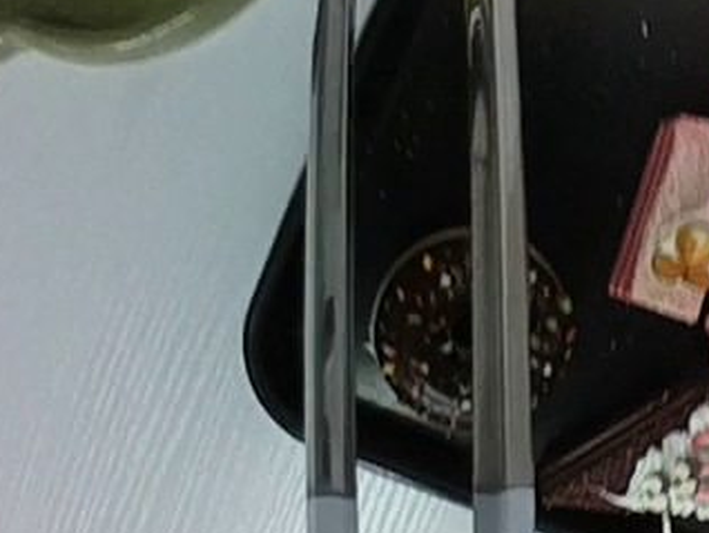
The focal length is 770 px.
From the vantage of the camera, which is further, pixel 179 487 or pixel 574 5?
pixel 179 487

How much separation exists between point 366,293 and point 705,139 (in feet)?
0.433

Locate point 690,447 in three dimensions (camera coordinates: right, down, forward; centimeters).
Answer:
(11.2, 6.2, 23.7)

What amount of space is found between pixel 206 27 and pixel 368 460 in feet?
0.554

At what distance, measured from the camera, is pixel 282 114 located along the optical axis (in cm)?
28.2

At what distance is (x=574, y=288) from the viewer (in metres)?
0.273

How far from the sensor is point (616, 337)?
0.272 metres

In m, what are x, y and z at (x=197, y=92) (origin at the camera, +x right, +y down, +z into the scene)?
(-0.061, -0.066, 0.285)

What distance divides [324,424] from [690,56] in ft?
0.791

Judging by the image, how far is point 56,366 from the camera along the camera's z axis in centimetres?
29.8

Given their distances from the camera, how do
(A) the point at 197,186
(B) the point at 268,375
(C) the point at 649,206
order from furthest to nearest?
(A) the point at 197,186 > (B) the point at 268,375 > (C) the point at 649,206

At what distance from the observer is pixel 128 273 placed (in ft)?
0.958

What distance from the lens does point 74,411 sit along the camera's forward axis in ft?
0.978

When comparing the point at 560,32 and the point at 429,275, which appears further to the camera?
the point at 560,32

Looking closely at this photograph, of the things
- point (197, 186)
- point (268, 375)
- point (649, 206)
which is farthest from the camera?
point (197, 186)

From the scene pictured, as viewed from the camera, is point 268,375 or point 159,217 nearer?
point 268,375

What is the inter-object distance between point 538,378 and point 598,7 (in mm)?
140

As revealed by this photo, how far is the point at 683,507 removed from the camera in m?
0.240

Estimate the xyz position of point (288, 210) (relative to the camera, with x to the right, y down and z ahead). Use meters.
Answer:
(-0.022, -0.019, 0.260)

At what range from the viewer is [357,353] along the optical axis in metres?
0.279

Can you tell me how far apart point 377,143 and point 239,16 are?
0.242ft

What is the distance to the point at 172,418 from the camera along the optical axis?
11.55 inches

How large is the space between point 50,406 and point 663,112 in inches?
10.64
